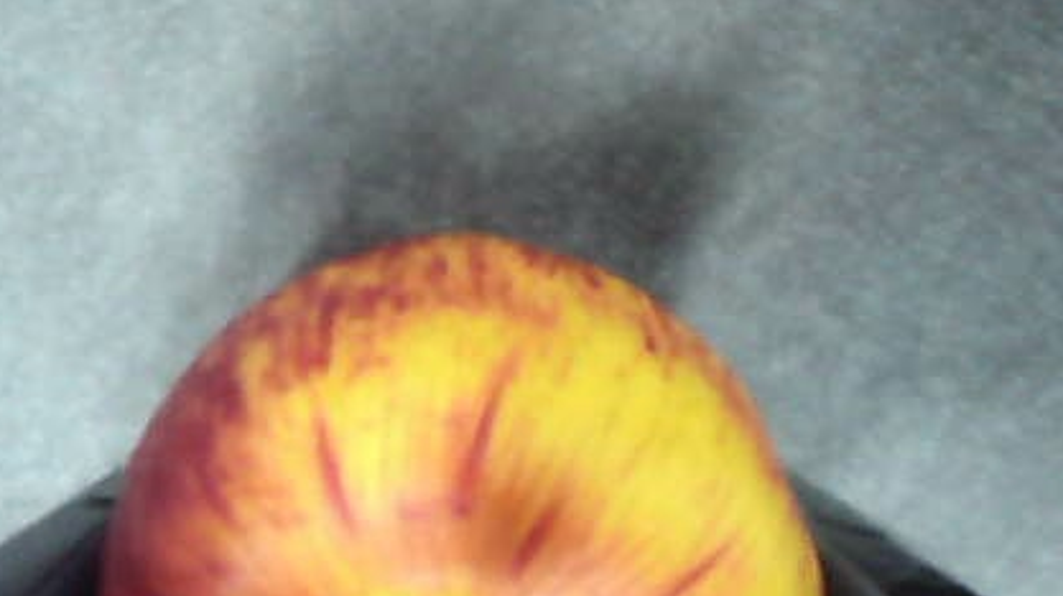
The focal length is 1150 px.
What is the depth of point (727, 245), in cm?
14.8
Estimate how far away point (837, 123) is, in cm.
14.4
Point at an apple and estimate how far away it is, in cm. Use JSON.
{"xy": [457, 528], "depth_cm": 8.5}
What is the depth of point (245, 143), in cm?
14.4
